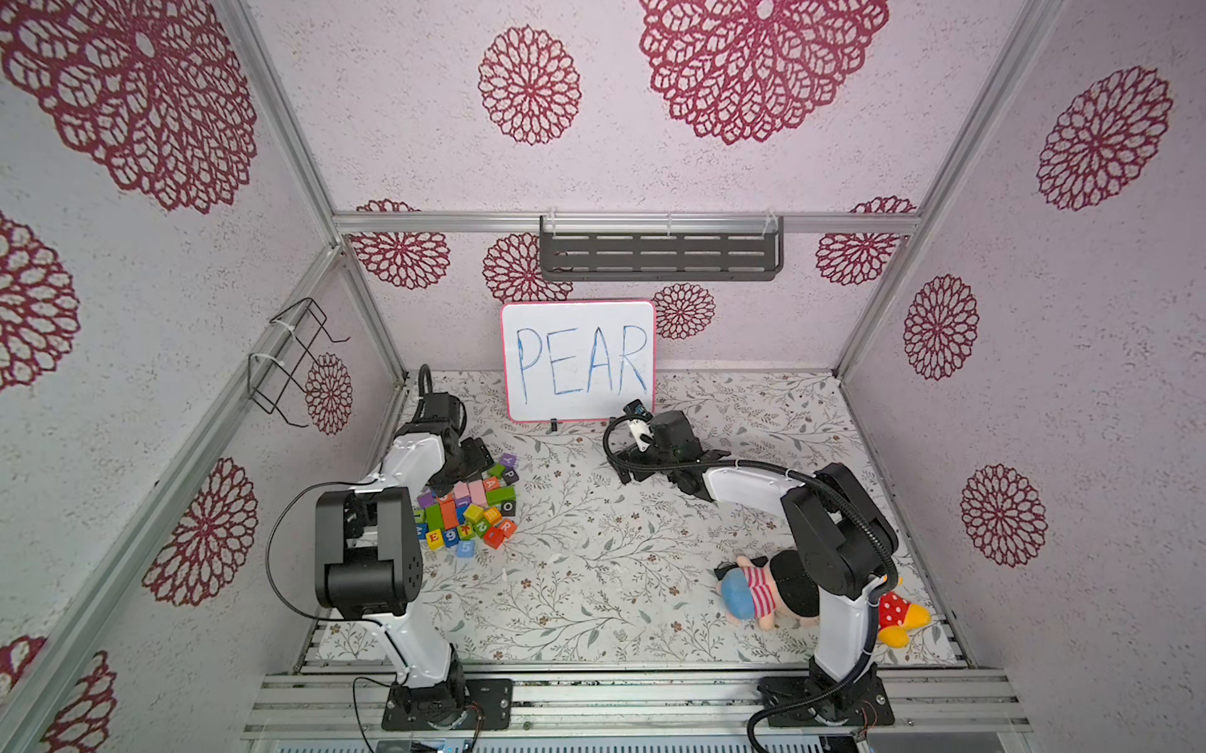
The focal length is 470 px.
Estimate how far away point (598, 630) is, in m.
0.834
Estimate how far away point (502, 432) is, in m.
1.118
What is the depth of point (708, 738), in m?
0.731
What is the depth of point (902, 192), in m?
0.925
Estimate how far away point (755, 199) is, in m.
0.931
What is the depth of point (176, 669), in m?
0.622
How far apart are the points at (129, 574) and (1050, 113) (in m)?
1.371
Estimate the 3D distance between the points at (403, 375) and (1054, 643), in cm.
140.7
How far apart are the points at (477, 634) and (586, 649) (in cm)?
19.5
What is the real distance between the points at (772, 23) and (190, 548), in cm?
114.6
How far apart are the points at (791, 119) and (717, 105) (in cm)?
13.5
